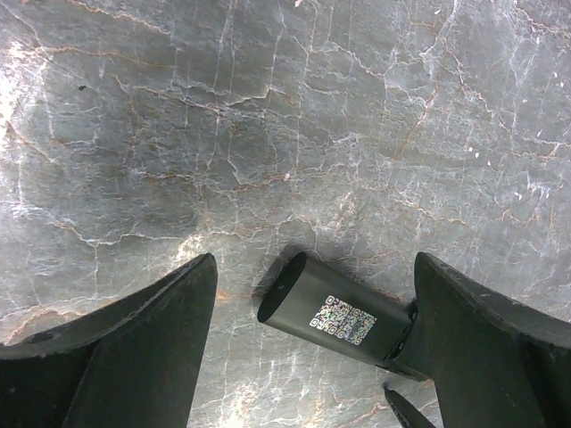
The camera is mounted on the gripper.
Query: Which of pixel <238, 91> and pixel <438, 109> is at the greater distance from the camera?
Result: Pixel <438, 109>
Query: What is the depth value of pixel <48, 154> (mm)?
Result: Around 138 millimeters
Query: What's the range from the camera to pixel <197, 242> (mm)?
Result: Around 170 millimeters
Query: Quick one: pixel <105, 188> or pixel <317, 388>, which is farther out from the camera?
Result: Pixel <317, 388>
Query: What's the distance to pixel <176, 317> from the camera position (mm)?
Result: Around 110 millimeters
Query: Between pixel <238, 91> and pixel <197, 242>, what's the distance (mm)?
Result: Around 66 millimeters
